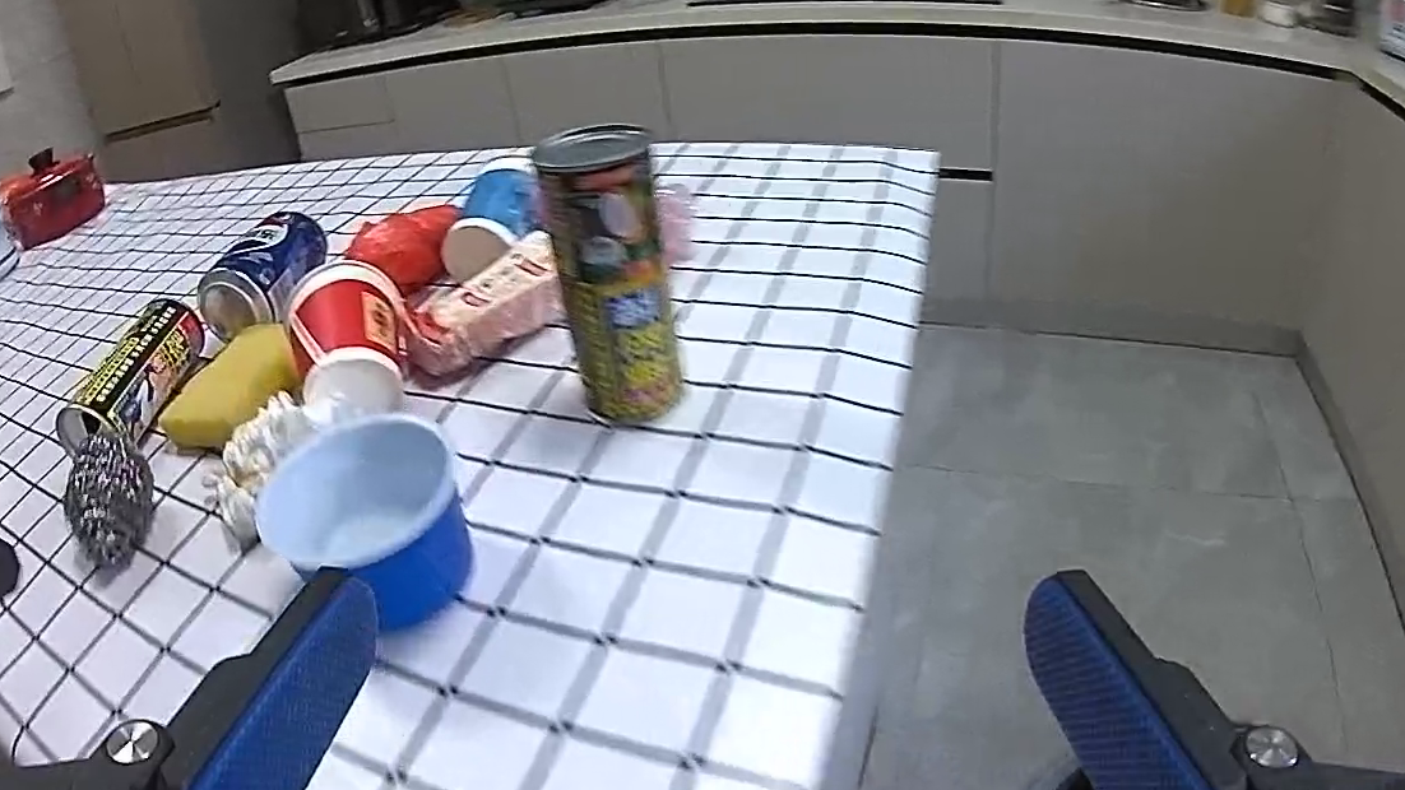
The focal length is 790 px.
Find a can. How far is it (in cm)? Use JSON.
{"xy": [601, 217], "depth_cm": 30.9}
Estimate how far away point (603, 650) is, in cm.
25.9
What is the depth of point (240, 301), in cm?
44.6
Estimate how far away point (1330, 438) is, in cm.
136.0
